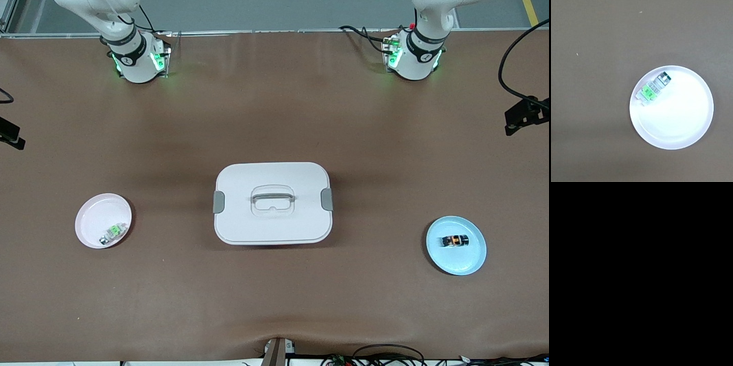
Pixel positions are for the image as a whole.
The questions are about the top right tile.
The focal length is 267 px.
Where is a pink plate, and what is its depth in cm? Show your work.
Position in the image: (680, 125)
Edge pixels: (672, 65), (672, 150)
Size in pixels = 150 - 65 = 85 px
Actual size ≈ 18.7 cm
Distance from the camera = focal length * actual size / size in pixels = 267 * 18.7 / 85 = 58.7 cm
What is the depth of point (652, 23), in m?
0.576
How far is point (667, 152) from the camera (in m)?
0.615
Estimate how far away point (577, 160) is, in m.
0.621
